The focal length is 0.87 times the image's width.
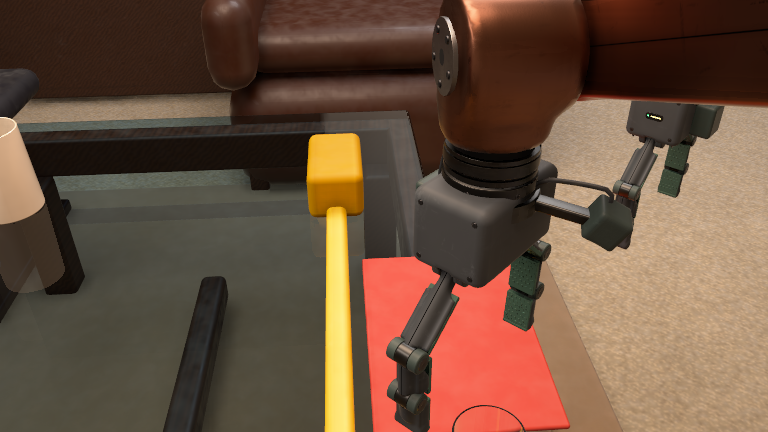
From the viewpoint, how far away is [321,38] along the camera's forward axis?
6.425ft

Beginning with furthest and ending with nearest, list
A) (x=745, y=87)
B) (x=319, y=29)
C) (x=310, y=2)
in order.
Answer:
(x=310, y=2)
(x=319, y=29)
(x=745, y=87)

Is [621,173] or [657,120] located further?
[621,173]

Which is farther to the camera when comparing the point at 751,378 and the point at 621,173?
the point at 621,173

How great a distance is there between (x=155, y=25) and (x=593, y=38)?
8.512 ft

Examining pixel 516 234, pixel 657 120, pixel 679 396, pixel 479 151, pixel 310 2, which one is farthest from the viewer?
pixel 310 2

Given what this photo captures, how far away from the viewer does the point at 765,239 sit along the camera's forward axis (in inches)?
76.56

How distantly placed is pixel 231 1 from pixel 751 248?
1.604 metres

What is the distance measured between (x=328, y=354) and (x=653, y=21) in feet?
2.188

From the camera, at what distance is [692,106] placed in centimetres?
70.0

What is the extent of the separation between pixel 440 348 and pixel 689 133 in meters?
0.421

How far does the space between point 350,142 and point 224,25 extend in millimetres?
718

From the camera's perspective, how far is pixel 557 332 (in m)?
1.598

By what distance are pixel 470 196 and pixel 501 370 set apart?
523 mm

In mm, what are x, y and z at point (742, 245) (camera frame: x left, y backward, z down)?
(-1029, -1920, 85)

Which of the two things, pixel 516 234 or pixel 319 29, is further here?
pixel 319 29

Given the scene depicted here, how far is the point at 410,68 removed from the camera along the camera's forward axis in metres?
2.069

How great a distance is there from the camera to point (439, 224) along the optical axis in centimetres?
43.1

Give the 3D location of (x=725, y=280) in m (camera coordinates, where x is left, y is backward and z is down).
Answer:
(-0.912, -1.787, 0.172)

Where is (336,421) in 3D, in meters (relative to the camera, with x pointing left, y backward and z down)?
(0.056, -0.794, 0.244)

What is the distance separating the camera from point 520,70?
37.1 centimetres

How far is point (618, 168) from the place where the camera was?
2306 millimetres

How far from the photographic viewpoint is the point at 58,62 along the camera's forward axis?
2.720 m
